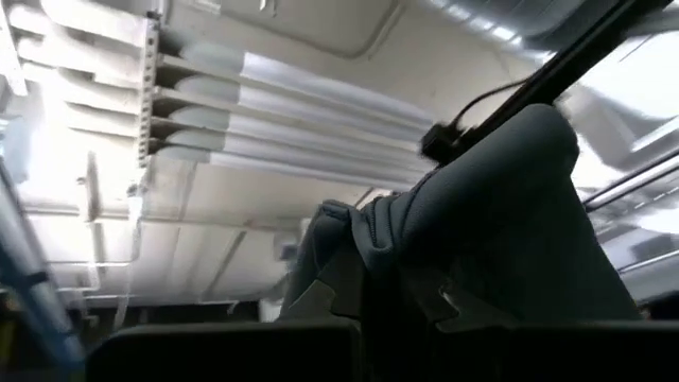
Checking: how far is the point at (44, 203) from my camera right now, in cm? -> About 159.9cm.
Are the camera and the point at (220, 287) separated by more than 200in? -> No.
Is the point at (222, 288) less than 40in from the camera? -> No.
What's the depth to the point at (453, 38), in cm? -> About 132.2cm.
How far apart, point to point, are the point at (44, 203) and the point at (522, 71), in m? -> About 2.277m.
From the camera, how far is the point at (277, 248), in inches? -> About 91.8in.
